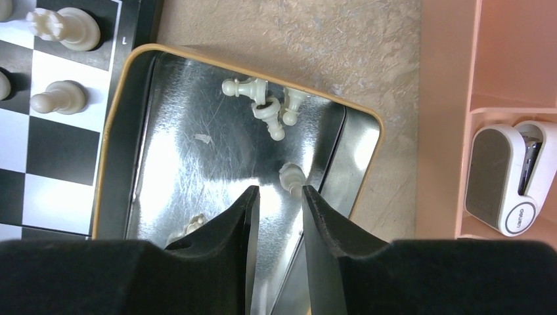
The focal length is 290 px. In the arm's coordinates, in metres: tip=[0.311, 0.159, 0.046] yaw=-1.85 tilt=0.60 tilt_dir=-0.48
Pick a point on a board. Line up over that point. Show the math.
Board: at (49, 141)
Where the gripper would land: (273, 169)
Gap right in the image ~ -0.116 m
Gap up in the image ~ 0.026 m
Image right, in the arm's axes = (cos(yaw), sin(yaw)) = (cos(-1.85), sin(-1.85)) = (-0.276, -0.961)
Image up, in the arm's axes = (-sin(yaw), cos(yaw)) = (0.961, -0.276)
Move = gap right * image right + gap up * image up = -0.116 * (-0.276, -0.961) + 0.026 * (0.961, -0.276) = (0.057, 0.104) m
New position = tip + move = (0.311, 0.159) + (0.057, 0.104) = (0.368, 0.263) m
Distance to move = sqrt(0.057**2 + 0.104**2) = 0.119 m
Already lined up (within 0.02 m)? 0.119 >= 0.02, so no
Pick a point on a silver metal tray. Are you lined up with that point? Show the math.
Silver metal tray: at (175, 177)
Where the gripper would land: (273, 169)
Gap right in the image ~ -0.061 m
Gap up in the image ~ -0.002 m
Image right, in the arm's axes = (cos(yaw), sin(yaw)) = (cos(-1.85), sin(-1.85)) = (-0.276, -0.961)
Image up, in the arm's axes = (-sin(yaw), cos(yaw)) = (0.961, -0.276)
Move = gap right * image right + gap up * image up = -0.061 * (-0.276, -0.961) + (-0.002) * (0.961, -0.276) = (0.015, 0.059) m
New position = tip + move = (0.311, 0.159) + (0.015, 0.059) = (0.326, 0.218) m
Distance to move = sqrt(0.015**2 + 0.059**2) = 0.061 m
Lined up (within 0.02 m)? 0.061 >= 0.02, so no
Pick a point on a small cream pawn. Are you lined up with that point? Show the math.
Small cream pawn: at (62, 98)
Where the gripper would land: (273, 169)
Gap right in the image ~ -0.099 m
Gap up in the image ~ 0.049 m
Image right, in the arm's axes = (cos(yaw), sin(yaw)) = (cos(-1.85), sin(-1.85)) = (-0.276, -0.961)
Image up, in the arm's axes = (-sin(yaw), cos(yaw)) = (0.961, -0.276)
Move = gap right * image right + gap up * image up = -0.099 * (-0.276, -0.961) + 0.049 * (0.961, -0.276) = (0.074, 0.082) m
New position = tip + move = (0.311, 0.159) + (0.074, 0.082) = (0.385, 0.241) m
Distance to move = sqrt(0.074**2 + 0.082**2) = 0.110 m
Lined up (within 0.02 m)? 0.110 >= 0.02, so no
